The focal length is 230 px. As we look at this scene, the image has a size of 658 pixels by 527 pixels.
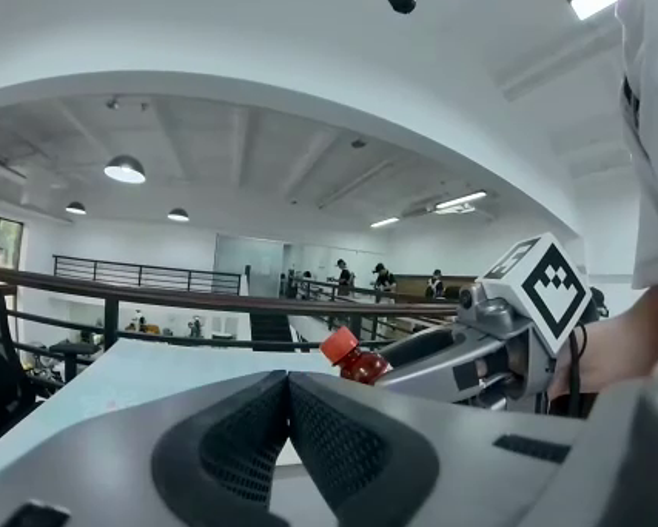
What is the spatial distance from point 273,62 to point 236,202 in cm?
513.6

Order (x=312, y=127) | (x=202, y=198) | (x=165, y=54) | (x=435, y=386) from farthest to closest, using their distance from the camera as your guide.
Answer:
(x=202, y=198) → (x=312, y=127) → (x=165, y=54) → (x=435, y=386)

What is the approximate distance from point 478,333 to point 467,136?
221.5cm

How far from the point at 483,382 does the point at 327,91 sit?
5.016ft

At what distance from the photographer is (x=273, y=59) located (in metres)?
1.075

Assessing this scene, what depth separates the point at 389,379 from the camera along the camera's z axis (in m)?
0.162

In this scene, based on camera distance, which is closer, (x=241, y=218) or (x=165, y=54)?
(x=165, y=54)

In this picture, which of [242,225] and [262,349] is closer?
[262,349]

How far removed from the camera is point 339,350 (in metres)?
0.189

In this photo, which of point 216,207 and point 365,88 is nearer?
point 365,88

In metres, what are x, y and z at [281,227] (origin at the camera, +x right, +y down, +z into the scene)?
(-1.284, -0.992, 6.161)

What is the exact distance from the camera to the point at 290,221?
20.519 feet

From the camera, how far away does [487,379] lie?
155mm

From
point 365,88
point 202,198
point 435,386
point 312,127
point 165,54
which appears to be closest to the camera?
point 435,386

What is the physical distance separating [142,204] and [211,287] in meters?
2.936

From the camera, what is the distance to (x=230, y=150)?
4.133 m

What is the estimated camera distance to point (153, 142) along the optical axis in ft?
11.061

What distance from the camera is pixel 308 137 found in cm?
379.8

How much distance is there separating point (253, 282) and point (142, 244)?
128.03 inches

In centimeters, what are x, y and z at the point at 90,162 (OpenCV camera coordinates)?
(-537.1, -236.6, 335.6)

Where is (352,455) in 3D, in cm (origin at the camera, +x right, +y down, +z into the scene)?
(1.0, 6.4, 6.6)

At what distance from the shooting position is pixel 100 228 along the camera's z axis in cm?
443.4

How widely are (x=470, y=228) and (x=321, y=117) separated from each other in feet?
17.254
